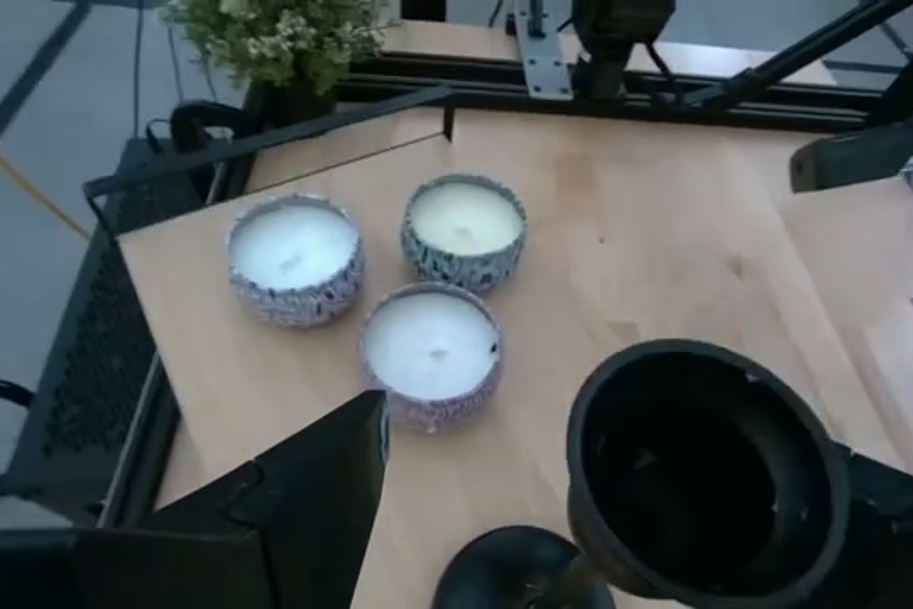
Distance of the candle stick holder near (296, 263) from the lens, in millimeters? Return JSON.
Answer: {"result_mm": 243}
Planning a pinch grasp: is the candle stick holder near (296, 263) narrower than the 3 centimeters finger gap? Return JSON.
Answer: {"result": false}
